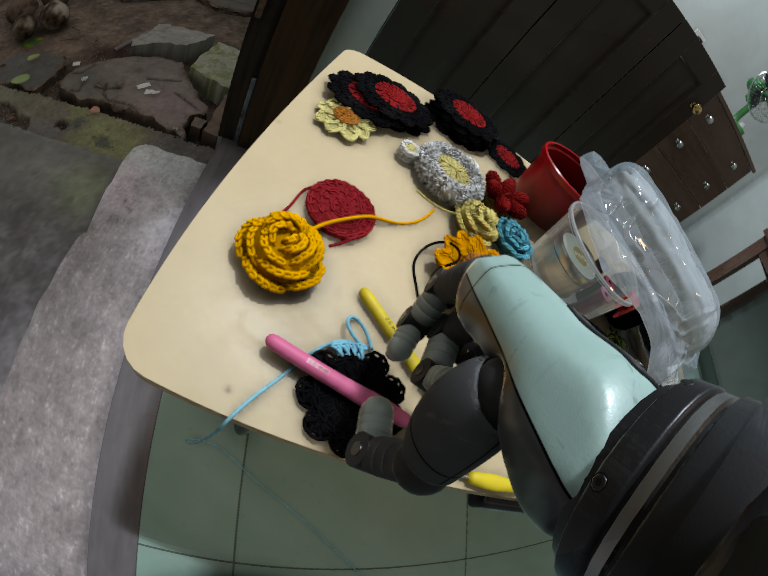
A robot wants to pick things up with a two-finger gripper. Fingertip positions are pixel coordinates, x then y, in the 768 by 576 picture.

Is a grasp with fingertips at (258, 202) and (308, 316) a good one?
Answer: Yes

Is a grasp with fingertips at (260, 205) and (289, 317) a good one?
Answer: Yes

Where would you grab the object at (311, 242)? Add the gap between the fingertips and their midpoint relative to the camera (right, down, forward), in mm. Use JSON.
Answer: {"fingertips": [[220, 229], [337, 284]], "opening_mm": 81, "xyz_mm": [-64, -19, 217]}

